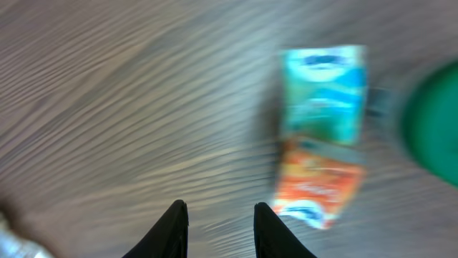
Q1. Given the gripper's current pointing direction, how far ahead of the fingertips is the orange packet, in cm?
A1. About 6.7cm

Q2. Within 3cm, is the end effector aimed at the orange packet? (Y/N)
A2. N

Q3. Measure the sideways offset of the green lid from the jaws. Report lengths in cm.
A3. Right by 9.7cm

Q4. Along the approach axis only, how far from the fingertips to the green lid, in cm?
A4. About 3.0cm

